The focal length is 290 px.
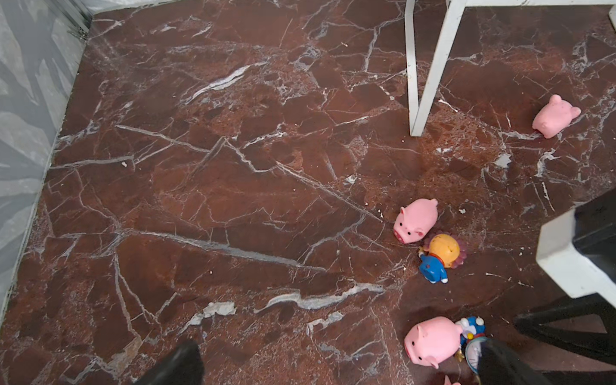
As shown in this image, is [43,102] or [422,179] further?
[43,102]

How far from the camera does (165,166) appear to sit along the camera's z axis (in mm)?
376

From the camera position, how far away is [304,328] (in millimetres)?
276

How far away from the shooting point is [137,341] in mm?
299

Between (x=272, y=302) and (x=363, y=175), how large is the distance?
159 mm

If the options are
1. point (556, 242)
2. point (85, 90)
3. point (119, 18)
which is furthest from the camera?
point (119, 18)

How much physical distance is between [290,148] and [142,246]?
191mm

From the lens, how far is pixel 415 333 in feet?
0.782

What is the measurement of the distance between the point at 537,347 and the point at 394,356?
125 mm

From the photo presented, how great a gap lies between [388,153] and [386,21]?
21.2 centimetres

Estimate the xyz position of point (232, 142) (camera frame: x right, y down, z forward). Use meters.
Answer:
(-0.092, -0.059, 0.375)

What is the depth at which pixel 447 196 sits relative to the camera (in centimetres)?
30.1

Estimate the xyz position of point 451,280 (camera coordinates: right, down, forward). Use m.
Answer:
(0.140, 0.080, 0.268)

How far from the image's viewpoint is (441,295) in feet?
0.869

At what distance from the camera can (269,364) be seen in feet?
0.886

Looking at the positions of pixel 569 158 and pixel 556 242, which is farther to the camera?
pixel 569 158

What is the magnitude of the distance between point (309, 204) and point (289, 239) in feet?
0.137

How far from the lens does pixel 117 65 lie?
0.462 meters

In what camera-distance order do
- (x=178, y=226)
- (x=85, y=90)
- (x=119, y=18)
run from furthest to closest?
(x=119, y=18)
(x=85, y=90)
(x=178, y=226)

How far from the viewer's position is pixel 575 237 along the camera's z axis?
0.120 meters

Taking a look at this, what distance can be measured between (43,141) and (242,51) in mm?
304

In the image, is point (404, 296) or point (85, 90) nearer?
point (404, 296)

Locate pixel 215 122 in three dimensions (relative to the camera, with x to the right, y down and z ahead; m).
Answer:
(-0.117, -0.085, 0.391)
